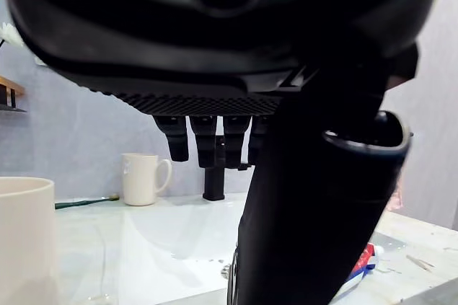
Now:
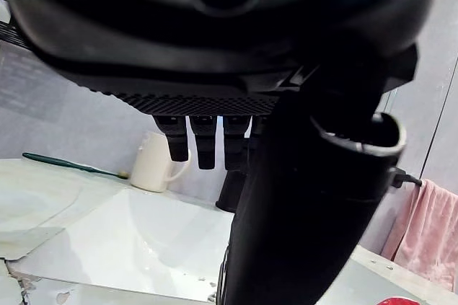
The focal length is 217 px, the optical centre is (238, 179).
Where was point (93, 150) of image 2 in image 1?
[79, 183]
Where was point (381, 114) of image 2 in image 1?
on the gripper
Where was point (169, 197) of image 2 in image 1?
[164, 204]
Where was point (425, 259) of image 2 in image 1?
hidden
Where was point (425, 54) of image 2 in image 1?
hidden
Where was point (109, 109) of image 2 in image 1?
[80, 142]
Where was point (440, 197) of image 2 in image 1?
hidden
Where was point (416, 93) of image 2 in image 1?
hidden
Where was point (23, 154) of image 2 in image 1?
hidden
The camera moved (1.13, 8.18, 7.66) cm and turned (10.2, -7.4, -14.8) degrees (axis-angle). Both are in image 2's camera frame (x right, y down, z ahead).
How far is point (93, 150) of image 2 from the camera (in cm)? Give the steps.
Same point in image 1: (79, 183)
Lens distortion: small
Without the rotation = (79, 183) rotated by (-10.2, 7.4, 14.8) degrees = (117, 185)
Disparity in y = 185 − 150 = 35 px
Pixels from centre = 185 − 179 = 6 px
Depth = (focal length × move down − pixels from centre × move ahead) ÷ disparity = (217 × 8.18 − 6 × 7.66) ÷ 35 = (1775.06 − 45.96) ÷ 35 = 1729.1 ÷ 35 = 49.4 cm
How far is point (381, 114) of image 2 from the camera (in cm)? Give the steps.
Same point in image 1: it moves with the camera, so can't triangulate
Depth by eye ≈ 4.8 cm
